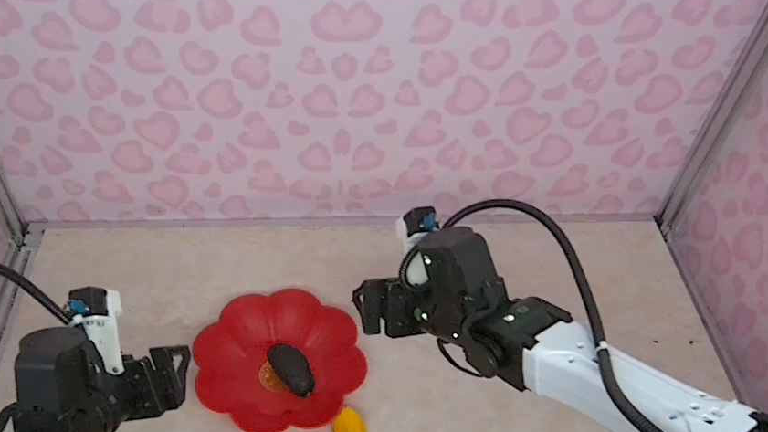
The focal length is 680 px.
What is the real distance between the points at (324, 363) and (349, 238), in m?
0.27
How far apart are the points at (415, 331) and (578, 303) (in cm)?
21.4
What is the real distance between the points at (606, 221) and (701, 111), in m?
0.23
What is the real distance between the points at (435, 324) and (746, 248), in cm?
65.9
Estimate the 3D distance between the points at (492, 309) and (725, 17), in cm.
66.0
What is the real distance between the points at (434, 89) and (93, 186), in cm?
60.8
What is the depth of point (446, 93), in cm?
107.8
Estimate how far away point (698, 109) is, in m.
1.10
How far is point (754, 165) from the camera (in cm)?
105.0
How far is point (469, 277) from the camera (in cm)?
66.5
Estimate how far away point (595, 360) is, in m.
0.57
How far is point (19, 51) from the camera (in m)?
1.01
